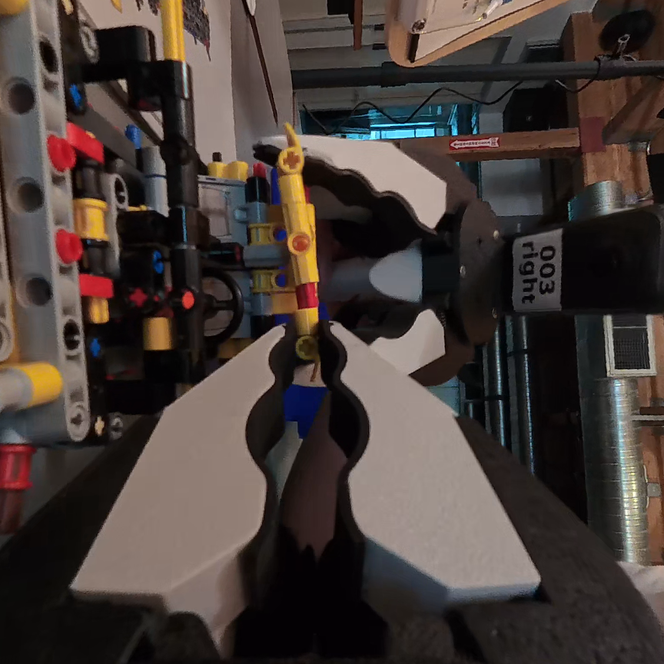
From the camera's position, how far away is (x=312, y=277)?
14.0 centimetres

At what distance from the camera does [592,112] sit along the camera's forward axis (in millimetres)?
4596

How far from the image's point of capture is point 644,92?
3.938 metres

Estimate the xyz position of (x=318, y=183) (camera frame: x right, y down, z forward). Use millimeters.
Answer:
(-6, -53, 177)

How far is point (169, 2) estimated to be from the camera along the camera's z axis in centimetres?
10.9

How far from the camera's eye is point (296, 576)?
0.309 m

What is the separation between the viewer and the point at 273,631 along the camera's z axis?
0.268 m

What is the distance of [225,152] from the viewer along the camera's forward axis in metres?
0.301

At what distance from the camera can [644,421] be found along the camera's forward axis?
11.293ft

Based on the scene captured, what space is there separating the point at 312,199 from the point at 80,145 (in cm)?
12.8

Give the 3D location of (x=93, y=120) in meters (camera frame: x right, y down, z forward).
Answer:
(-0.055, -0.048, 0.111)

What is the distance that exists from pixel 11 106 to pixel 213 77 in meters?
0.230

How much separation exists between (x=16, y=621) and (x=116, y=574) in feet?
0.041

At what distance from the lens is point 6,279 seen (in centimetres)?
7.5

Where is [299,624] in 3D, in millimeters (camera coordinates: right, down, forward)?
(-21, 183, 281)
